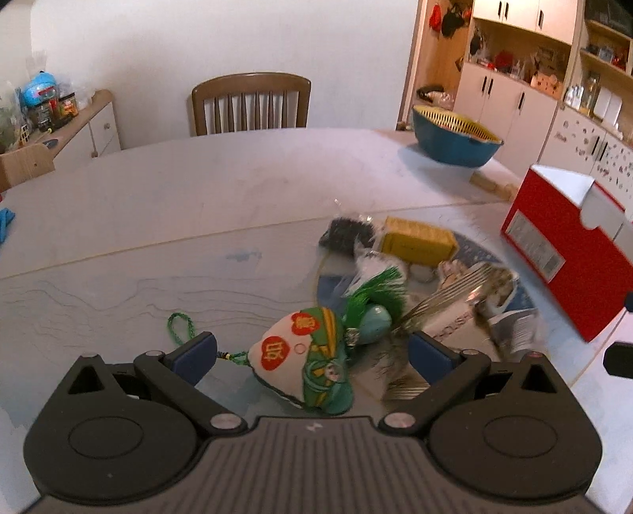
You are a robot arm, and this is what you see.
From the lens, point 59,320 is about 19.3cm away.
Between the table at 198,205 and point 232,263, the one closer to the camera is point 232,263.
From where the picture was taken, point 542,298 is about 27.1cm away.
The distance from the camera to point 279,57 is 98.4cm.
Of point 154,198 and point 125,91, the one farther from the camera is point 125,91.
The estimated depth of point 175,116 from the camera is 94.5cm.
